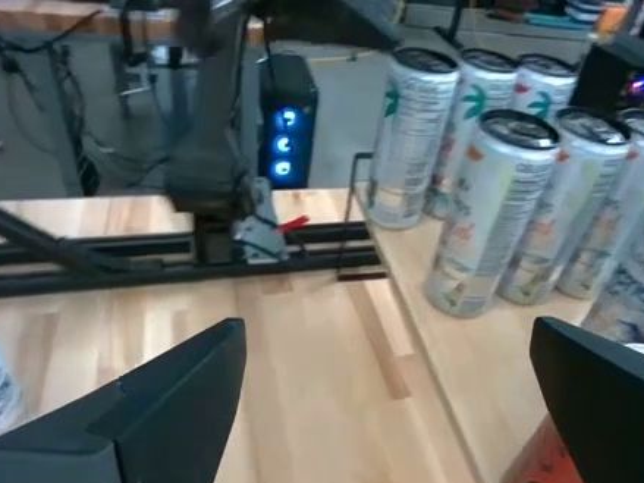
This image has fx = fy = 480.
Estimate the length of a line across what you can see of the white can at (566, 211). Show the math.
True span ~ 15.6 cm
Endpoints: (536, 303), (598, 115)
Span in pixels = sqrt((598 - 536)**2 + (303 - 115)**2) = 198 px
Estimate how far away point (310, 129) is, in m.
2.057
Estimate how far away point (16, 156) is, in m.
2.034
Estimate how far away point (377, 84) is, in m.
3.422
